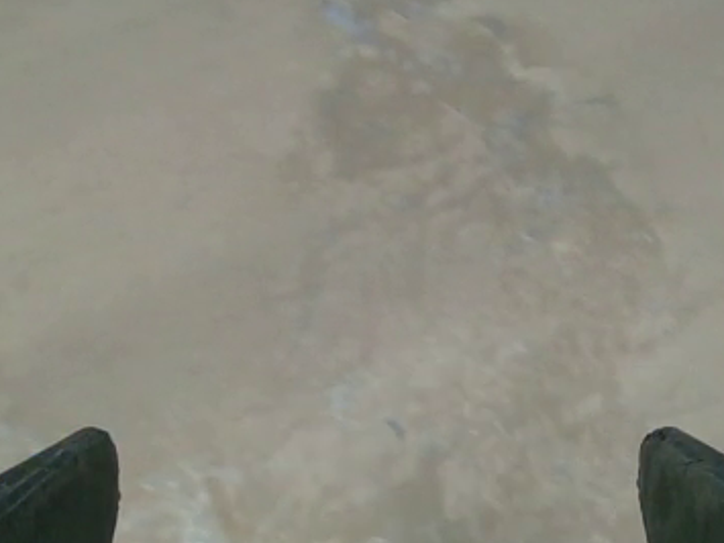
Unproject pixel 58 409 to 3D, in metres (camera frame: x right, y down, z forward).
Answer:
(-0.086, 0.039, 0.252)

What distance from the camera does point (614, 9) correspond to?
1.032 feet

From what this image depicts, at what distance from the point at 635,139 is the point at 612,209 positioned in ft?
0.092

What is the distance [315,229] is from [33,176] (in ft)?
0.305

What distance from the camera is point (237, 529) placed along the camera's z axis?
234 millimetres

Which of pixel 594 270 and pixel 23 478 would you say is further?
pixel 594 270

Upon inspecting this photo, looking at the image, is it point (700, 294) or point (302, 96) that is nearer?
point (700, 294)

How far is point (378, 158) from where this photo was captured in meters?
0.288

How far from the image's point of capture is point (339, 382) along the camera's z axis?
0.828ft

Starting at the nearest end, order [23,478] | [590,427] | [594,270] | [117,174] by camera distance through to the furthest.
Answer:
[23,478]
[590,427]
[594,270]
[117,174]

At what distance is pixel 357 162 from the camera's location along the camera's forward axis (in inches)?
11.32

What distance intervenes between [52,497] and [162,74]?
0.212 meters

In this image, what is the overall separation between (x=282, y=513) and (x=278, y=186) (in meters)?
0.104

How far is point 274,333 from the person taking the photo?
26.0cm

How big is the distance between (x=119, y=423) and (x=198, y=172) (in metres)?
0.085

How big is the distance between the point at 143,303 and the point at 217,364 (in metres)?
0.031

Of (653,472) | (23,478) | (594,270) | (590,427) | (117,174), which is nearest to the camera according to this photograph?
(23,478)

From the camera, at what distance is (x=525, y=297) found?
0.263 m

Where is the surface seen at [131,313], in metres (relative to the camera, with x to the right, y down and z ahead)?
(-0.068, 0.013, 0.265)

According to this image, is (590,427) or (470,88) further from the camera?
(470,88)

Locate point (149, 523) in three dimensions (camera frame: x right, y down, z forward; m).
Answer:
(-0.057, 0.068, 0.235)

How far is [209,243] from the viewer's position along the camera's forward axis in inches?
10.83

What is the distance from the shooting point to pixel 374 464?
24.1 cm
